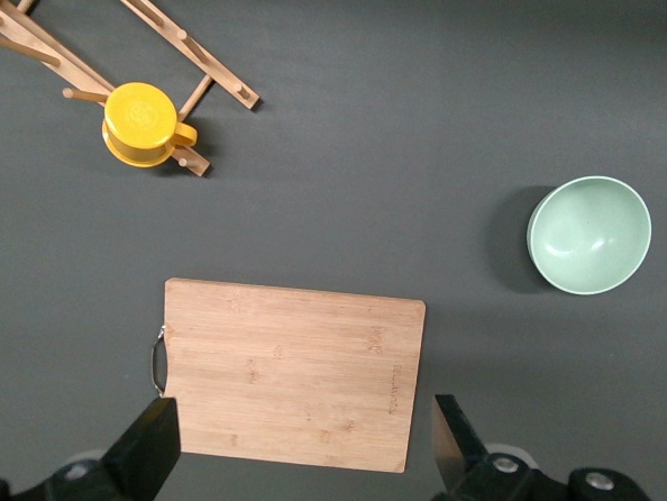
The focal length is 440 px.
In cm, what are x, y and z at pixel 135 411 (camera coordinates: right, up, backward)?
(-27.2, -22.1, -59.0)

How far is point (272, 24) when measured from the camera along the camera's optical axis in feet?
1.702

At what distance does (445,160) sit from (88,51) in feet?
1.484

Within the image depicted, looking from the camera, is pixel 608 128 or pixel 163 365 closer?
pixel 608 128

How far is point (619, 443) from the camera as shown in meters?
0.578

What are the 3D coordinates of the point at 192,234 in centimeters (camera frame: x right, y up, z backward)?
(-18.0, 2.1, -55.5)

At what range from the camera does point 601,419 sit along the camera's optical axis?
57.4 centimetres

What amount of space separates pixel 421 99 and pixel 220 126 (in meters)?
0.246

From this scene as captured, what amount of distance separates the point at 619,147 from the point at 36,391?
0.823m

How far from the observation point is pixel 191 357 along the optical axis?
1.856ft

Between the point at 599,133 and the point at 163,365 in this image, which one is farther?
the point at 163,365

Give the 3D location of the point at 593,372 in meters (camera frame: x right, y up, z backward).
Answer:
(0.343, -0.161, -0.566)

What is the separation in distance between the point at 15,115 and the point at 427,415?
0.653m

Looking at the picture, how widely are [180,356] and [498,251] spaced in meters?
0.432

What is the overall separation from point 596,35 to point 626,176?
17.1 centimetres

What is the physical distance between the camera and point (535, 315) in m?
0.557

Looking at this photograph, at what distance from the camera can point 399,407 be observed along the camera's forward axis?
22.28 inches

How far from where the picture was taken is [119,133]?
0.424 metres

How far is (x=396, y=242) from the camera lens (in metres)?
0.550

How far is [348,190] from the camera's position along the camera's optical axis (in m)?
0.543

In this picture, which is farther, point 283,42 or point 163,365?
point 163,365
